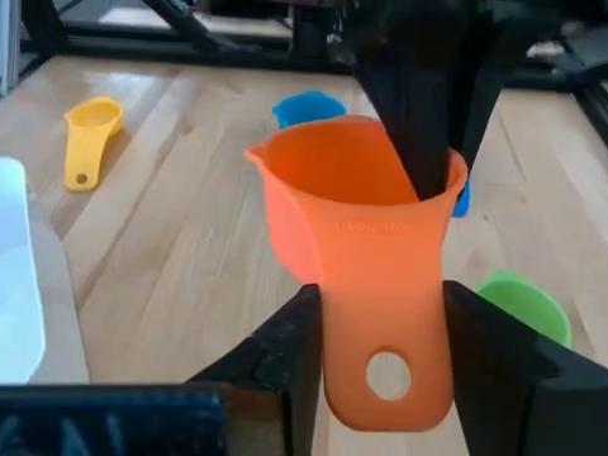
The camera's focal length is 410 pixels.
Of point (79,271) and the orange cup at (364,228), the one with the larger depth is point (79,271).
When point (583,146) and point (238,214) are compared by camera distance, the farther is point (583,146).
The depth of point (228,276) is 33 centimeters.
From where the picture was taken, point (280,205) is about 14 centimeters away.
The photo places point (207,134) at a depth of 46 centimeters.
